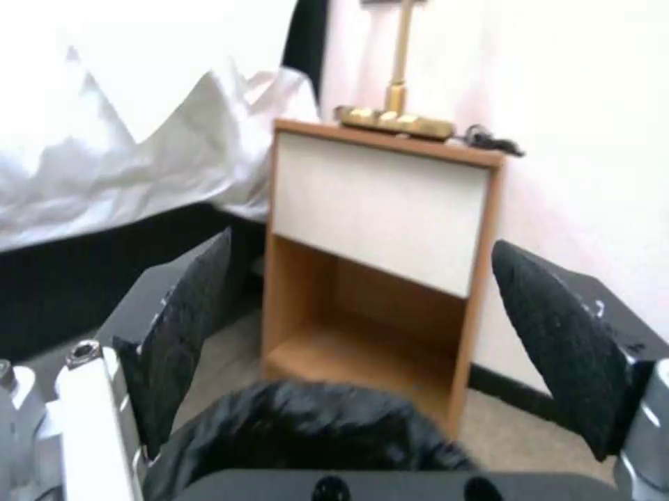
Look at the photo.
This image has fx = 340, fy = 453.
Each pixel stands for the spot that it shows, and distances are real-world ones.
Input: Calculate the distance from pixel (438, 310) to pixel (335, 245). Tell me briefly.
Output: About 379 mm.
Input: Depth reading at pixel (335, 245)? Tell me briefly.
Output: 625 mm or so.
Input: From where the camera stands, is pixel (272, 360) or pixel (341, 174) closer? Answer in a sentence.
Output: Pixel (341, 174) is in front.
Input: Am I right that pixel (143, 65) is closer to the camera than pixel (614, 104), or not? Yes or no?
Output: yes
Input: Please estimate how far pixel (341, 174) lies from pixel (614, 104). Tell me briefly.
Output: Just about 556 mm.
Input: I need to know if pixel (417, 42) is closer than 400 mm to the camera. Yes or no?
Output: no
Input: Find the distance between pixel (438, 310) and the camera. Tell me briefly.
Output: About 867 mm from the camera.
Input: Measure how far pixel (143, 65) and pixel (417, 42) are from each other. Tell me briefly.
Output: Around 653 mm.
